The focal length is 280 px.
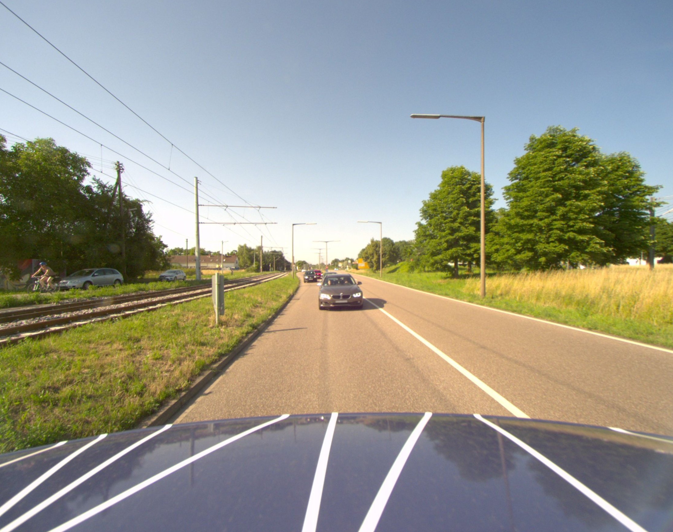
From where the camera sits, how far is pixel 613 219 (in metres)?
18.2

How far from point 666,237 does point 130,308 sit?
78049 millimetres

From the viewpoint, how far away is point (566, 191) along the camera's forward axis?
18.3 metres

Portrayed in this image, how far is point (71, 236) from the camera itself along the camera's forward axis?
73.9ft

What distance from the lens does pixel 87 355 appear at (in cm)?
408

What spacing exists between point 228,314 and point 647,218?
2972cm

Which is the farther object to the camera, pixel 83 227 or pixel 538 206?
pixel 83 227

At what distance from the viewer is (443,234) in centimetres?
2483

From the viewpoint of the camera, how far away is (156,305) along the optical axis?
1132 centimetres

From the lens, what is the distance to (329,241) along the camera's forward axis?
72997 millimetres

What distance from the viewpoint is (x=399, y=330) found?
751 centimetres

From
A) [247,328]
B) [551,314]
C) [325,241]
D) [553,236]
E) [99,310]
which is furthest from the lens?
[325,241]

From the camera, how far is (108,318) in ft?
28.8

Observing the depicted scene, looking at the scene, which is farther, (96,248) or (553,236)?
(96,248)

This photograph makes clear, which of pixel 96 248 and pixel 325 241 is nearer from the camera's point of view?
pixel 96 248

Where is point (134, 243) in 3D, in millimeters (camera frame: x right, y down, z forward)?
(-21107, -2250, 28887)

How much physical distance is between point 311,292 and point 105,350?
17778mm

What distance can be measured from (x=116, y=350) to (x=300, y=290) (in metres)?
20.0

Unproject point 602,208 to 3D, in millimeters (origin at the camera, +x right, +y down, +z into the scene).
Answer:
(18355, -3896, 19321)

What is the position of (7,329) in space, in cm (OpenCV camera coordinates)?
(-879, 170, 731)

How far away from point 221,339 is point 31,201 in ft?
90.9

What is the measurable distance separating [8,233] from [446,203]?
3462 centimetres

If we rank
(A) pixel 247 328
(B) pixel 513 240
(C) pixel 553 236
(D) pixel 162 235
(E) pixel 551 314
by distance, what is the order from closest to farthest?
(A) pixel 247 328 < (E) pixel 551 314 < (C) pixel 553 236 < (B) pixel 513 240 < (D) pixel 162 235
